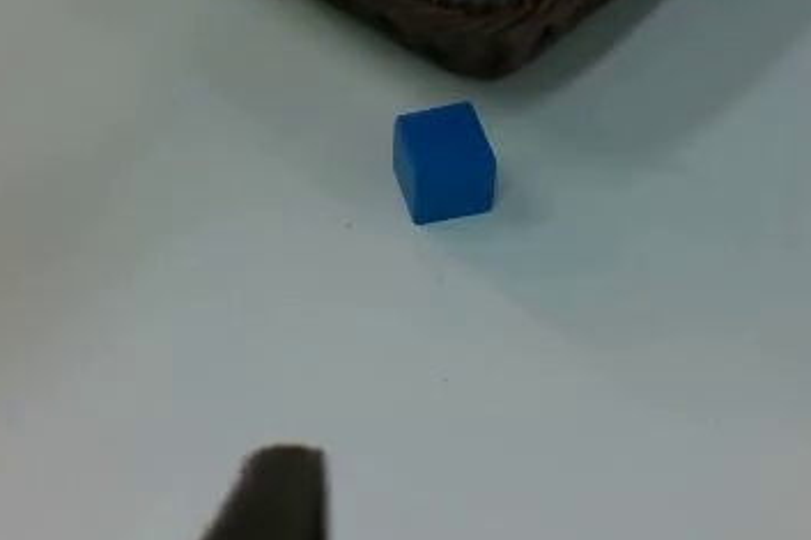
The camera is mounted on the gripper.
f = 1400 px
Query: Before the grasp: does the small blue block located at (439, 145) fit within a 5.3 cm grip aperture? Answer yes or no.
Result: yes
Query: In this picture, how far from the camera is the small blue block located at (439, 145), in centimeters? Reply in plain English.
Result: The small blue block located at (439, 145) sits about 48.4 cm away.
